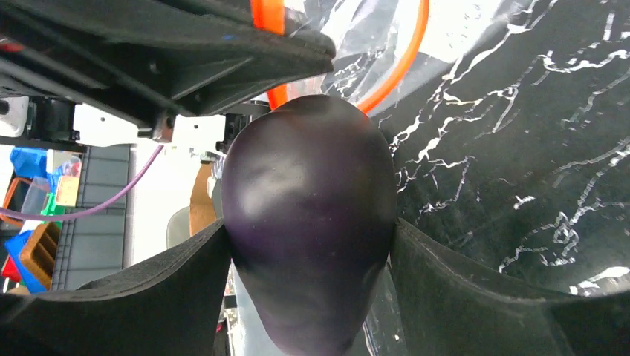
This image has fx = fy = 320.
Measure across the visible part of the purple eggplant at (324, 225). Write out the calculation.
Actual size ≈ 6.5 cm
Endpoints: (225, 225), (394, 225)
Size in the image = 394 − 225 = 169 px
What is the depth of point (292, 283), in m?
0.118
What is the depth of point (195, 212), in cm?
136.9
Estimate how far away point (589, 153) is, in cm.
21.3
